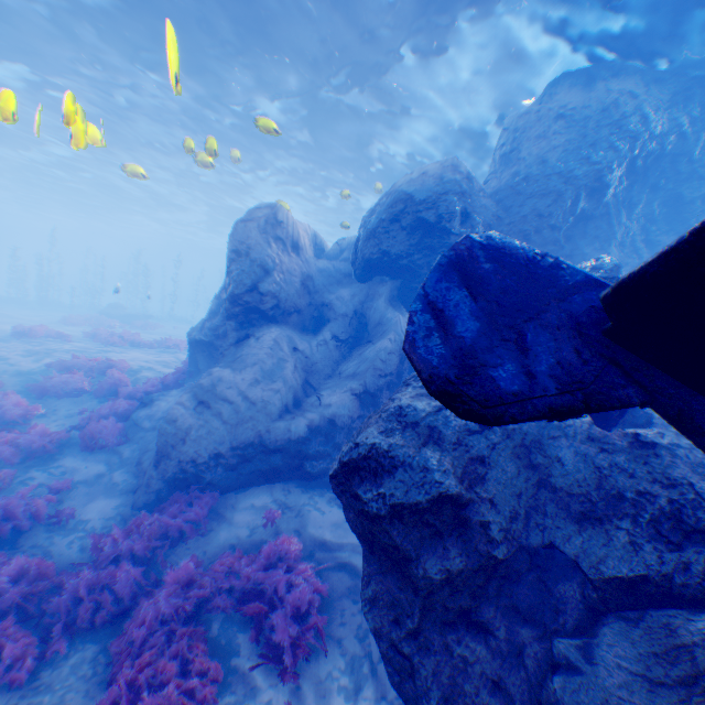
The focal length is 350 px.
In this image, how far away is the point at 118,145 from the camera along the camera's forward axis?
24.0 m

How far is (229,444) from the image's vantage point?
8242mm

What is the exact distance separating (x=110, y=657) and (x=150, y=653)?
1105 millimetres

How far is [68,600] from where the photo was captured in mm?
5863

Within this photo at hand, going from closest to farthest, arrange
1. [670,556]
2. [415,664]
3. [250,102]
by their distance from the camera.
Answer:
[670,556] → [415,664] → [250,102]

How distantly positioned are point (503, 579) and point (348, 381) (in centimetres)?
587

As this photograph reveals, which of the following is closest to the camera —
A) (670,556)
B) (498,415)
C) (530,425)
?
(498,415)

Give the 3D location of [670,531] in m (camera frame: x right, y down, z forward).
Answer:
(3.24, 1.82, 3.59)

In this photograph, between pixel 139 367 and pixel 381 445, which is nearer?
pixel 381 445

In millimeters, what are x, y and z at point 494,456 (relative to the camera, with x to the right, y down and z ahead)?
(1865, 1372, 4645)

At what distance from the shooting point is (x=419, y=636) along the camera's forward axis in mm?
4031

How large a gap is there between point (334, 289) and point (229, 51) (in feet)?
33.8

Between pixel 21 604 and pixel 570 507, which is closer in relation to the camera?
pixel 570 507

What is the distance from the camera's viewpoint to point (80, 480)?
870cm

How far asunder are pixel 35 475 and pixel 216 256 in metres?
73.7

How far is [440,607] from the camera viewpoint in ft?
13.4

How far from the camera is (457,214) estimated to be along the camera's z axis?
1032cm

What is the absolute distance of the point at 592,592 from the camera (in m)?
3.95

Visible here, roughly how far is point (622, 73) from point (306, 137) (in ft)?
45.6

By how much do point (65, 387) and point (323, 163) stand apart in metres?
18.3

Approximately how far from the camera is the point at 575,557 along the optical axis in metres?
3.81

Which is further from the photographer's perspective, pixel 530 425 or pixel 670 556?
pixel 530 425

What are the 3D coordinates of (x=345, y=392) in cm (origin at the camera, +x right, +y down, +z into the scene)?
(-19, 106, 926)
